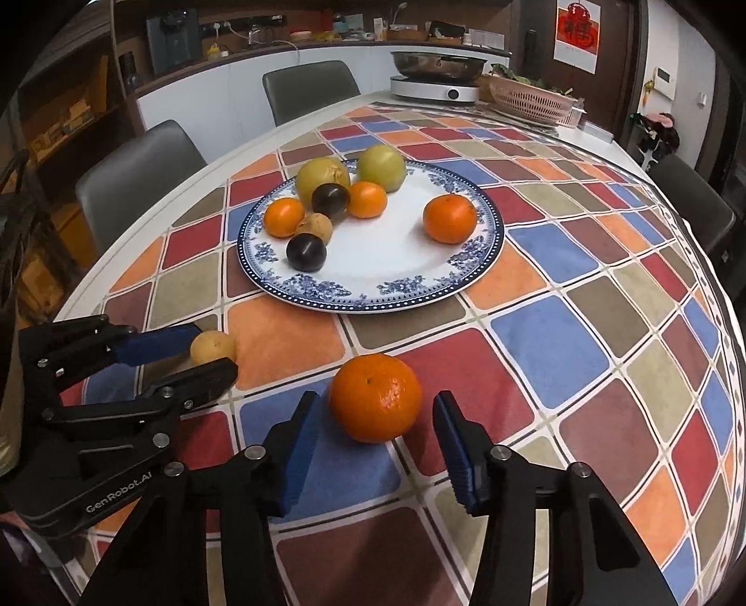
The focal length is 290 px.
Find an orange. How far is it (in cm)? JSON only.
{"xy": [376, 396], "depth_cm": 10.8}
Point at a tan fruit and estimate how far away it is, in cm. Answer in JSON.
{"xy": [213, 347], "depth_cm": 13.6}
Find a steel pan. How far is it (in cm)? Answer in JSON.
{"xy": [436, 77], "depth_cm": 50.9}
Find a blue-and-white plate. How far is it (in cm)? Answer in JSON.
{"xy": [397, 266], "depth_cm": 19.1}
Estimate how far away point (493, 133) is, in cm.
40.9
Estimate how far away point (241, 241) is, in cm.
20.3
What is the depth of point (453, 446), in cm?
8.7
